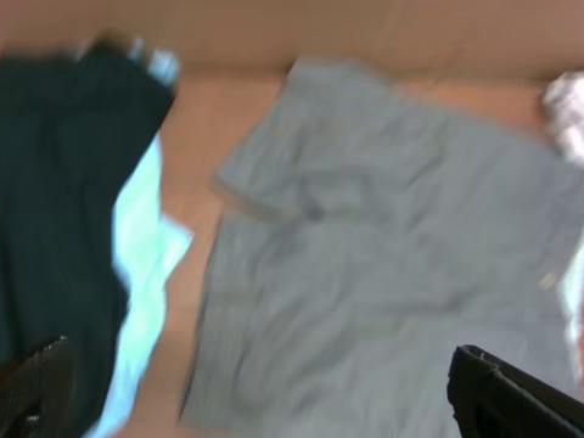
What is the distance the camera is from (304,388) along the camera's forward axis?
494 millimetres

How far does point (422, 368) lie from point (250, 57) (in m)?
0.503

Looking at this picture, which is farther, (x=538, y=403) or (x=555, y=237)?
(x=555, y=237)

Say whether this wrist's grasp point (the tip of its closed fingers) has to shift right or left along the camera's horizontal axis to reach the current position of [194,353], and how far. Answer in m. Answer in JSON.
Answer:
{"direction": "left", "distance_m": 0.116}

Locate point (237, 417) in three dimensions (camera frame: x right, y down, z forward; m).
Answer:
(-0.066, 0.241, 0.473)

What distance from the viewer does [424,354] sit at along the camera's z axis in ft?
1.727

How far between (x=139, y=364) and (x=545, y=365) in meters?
0.525

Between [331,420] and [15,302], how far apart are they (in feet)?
1.342

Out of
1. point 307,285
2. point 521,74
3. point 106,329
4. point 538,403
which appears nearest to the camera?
point 538,403

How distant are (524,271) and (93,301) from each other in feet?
1.912

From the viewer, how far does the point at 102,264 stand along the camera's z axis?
48.1 cm

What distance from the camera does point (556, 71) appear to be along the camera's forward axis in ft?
2.256

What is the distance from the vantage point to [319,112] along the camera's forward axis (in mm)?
620

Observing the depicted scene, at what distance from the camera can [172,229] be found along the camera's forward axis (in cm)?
52.7

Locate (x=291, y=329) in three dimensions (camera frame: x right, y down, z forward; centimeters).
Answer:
(-0.2, 14.3, 51.3)

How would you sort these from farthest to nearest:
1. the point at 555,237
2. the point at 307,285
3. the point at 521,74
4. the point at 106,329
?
the point at 521,74 > the point at 555,237 > the point at 307,285 > the point at 106,329

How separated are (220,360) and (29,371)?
0.443 m

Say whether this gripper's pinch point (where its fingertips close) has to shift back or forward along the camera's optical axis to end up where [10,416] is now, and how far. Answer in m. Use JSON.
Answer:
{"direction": "back", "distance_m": 0.026}

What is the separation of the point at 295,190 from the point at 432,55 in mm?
307

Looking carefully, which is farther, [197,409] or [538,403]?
[197,409]

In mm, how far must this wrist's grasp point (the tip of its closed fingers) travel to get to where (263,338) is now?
428

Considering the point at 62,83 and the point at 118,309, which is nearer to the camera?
the point at 118,309

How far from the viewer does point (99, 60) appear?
52.4cm

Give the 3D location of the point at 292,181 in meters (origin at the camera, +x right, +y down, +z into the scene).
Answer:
(0.000, -0.054, 0.577)

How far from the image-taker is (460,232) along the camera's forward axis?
58.6cm

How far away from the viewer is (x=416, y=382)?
51.4 centimetres

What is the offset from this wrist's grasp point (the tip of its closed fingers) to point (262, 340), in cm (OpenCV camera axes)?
(-3.1, 12.1, 40.9)
